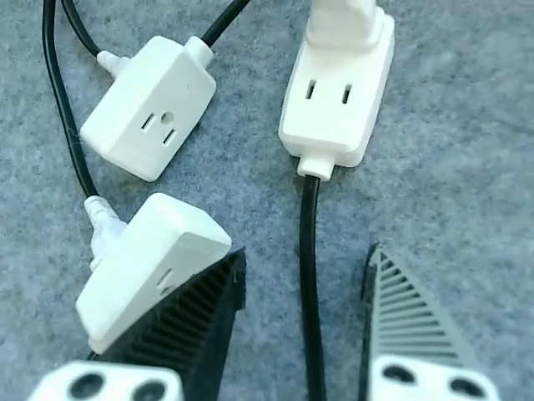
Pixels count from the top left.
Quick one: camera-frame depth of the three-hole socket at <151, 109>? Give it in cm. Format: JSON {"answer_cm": 15.3}
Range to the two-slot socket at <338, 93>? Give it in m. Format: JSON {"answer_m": 0.136}
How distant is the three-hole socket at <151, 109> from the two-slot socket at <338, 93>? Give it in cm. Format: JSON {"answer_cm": 7.5}
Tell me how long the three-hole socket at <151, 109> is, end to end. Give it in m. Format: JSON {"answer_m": 0.064}
